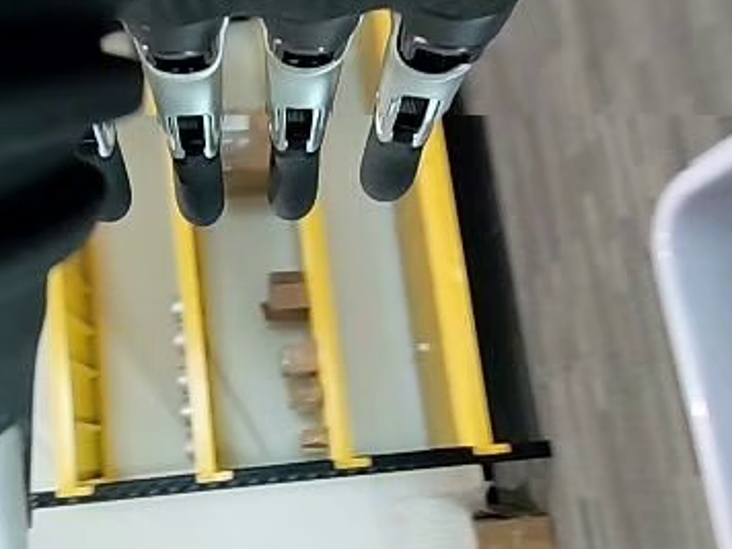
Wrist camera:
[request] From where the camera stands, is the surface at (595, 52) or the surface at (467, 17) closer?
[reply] The surface at (467, 17).
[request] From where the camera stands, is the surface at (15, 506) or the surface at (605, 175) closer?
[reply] The surface at (15, 506).
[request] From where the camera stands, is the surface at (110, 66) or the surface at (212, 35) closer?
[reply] The surface at (110, 66).
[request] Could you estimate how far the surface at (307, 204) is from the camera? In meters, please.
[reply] About 0.205m.
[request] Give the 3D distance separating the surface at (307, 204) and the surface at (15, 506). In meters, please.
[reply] About 0.145m.
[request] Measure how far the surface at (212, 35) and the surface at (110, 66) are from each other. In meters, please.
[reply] About 0.075m.
